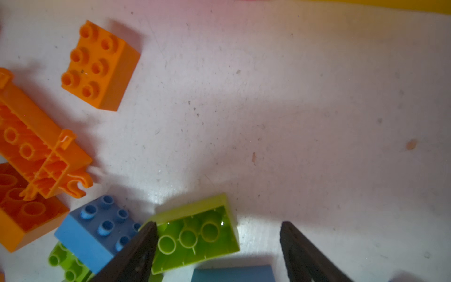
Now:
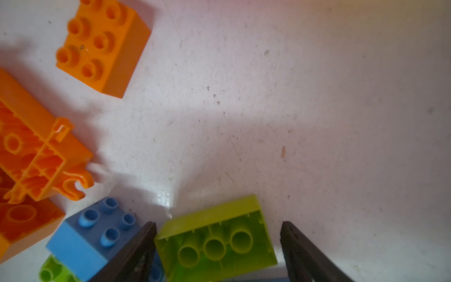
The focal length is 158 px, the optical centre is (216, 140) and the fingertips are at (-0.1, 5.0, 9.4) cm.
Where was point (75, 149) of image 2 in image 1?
[77, 155]
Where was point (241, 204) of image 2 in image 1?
[211, 200]
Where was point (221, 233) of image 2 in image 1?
[195, 226]
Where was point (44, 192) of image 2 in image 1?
[51, 191]
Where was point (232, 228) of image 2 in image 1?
[203, 221]
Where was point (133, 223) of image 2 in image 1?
[126, 217]
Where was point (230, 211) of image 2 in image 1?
[200, 206]
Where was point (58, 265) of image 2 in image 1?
[64, 251]
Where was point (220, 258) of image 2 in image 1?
[193, 246]
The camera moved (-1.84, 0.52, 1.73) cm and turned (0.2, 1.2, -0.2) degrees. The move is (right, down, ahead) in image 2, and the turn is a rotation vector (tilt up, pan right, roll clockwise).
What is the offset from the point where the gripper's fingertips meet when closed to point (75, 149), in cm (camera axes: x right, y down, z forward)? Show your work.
Match in image 1: (77, 155)
Lens distortion: small
Corrected for the turn = (77, 155) rotated by (-0.2, -1.2, 0.2) degrees = (71, 155)
Disparity in y = 155 - 149 = 6 px, too small to triangulate
Estimated depth ~ 10.2 cm
Right of the camera = (x - centre x) * depth / focal length = (75 - 216) * 10.2 / 158 = -9.1 cm
Down from the camera = (y - centre y) * depth / focal length = (149 - 140) * 10.2 / 158 = 0.6 cm
Offset = (right, down, depth) - fingertips = (-9.1, 0.6, 10.2) - (-0.1, 5.0, 9.4) = (-9.0, -4.4, 0.8) cm
Is that point where the fingertips would close? no
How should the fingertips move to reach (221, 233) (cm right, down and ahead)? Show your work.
Match in image 1: (195, 226)
Lens distortion: small
Corrected for the turn = (195, 226) rotated by (-0.2, -1.2, 0.2) degrees = (191, 227)
Disparity in x = 191 - 221 = -30 px
Pixels from centre = 191 - 216 = -25 px
Depth = (focal length * move right - pixels from centre * move ahead) / disparity = (158 * (-1.84) - (-25) * 1.73) / (-30) = (-290.72 - (-43.25)) / (-30) = -247.47 / (-30) = 8.2 cm
Right of the camera ~ 0.3 cm
Down from the camera ~ 4.6 cm
Offset = (right, down, depth) - fingertips = (0.3, 4.6, 8.2) - (-0.1, 5.0, 9.4) = (0.4, -0.4, -1.2) cm
Is that point where the fingertips would close? yes
